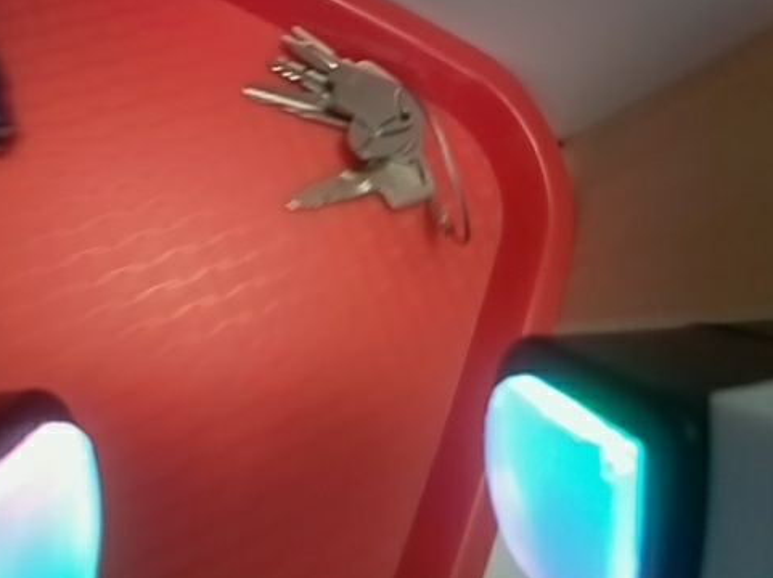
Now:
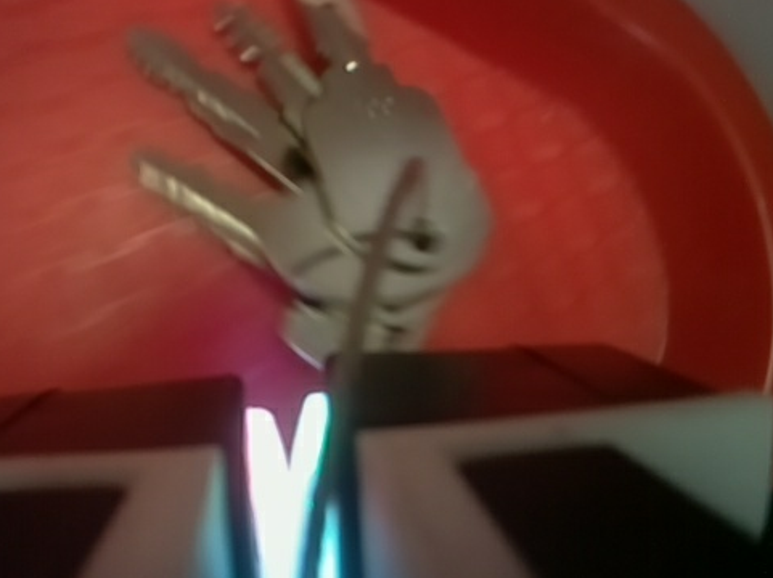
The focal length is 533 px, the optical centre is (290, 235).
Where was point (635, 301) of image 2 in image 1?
[482, 198]
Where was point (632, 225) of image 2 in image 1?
[478, 162]
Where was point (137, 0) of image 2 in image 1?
[233, 56]
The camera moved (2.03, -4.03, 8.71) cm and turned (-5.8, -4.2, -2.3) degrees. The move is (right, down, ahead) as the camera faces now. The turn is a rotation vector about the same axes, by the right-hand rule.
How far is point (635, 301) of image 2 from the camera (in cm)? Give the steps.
In image 1: (482, 198)
Lens distortion: too large to triangulate
Depth: about 9.2 cm
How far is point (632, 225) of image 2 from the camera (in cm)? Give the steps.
In image 1: (478, 162)
Lens distortion: too large to triangulate
Depth: about 9.3 cm
